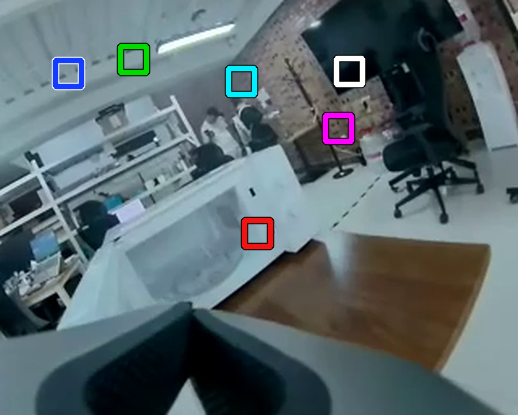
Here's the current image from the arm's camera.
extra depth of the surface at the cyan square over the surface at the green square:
159 cm
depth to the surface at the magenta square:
335 cm
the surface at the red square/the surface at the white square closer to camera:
the surface at the red square
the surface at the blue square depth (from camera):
216 cm
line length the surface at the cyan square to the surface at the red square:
439 cm
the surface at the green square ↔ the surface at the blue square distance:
92 cm
